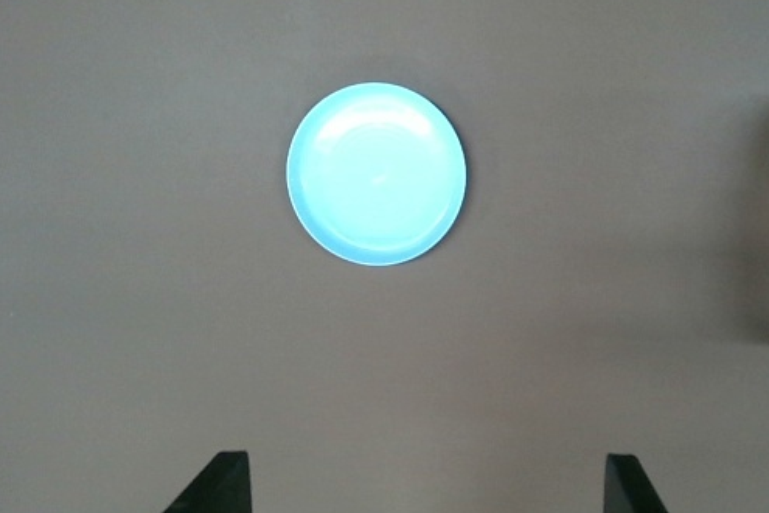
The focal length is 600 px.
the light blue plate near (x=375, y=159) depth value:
62 centimeters
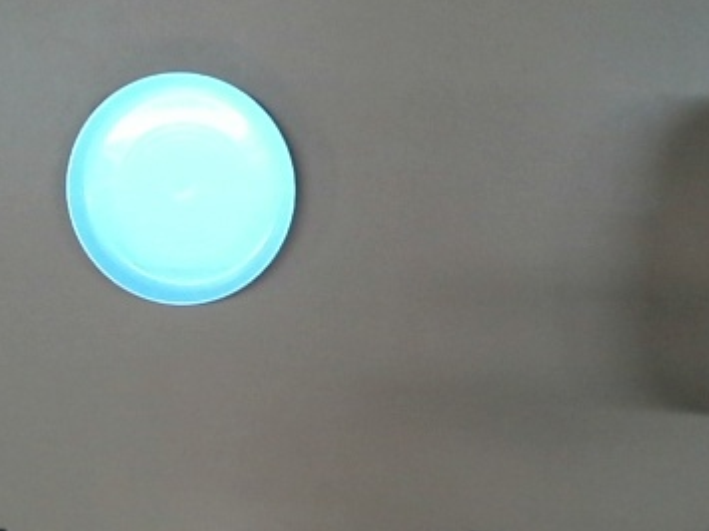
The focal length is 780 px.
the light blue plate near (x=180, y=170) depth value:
63 centimeters
